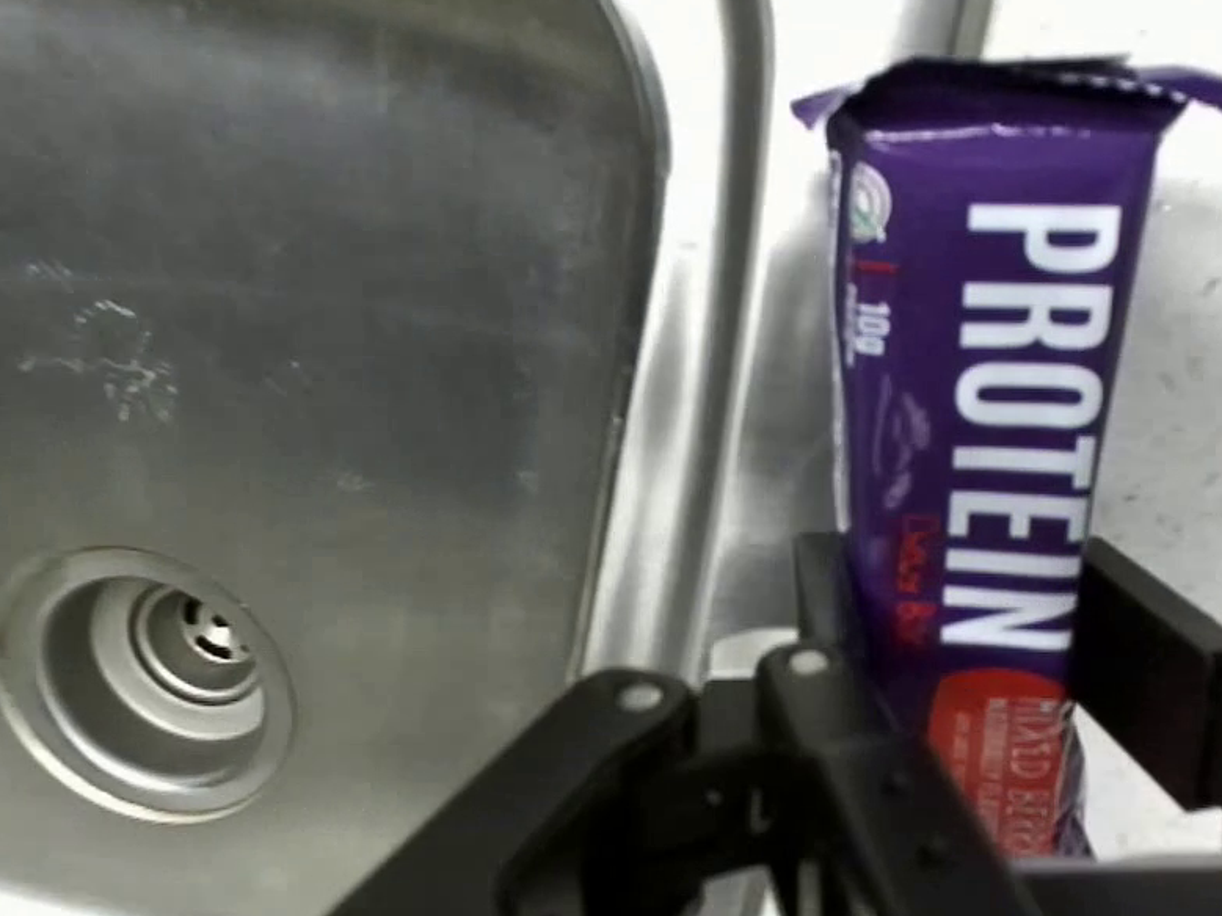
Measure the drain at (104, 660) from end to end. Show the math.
True size ≈ 11.5 cm
Endpoints: (3, 596), (273, 768)
Apparent size = sqrt((273 - 3)^2 + (768 - 596)^2) = 320 px
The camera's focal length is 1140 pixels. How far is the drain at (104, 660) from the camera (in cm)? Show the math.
Distance from the camera = focal length * true size / apparent size = 1140 * 11.5 / 320 = 41.0 cm
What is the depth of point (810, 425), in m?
0.217
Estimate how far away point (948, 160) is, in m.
0.120
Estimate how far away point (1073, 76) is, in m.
0.119
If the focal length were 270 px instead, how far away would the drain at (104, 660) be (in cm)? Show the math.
Distance from the camera = focal length * true size / apparent size = 270 * 11.5 / 320 = 9.7 cm
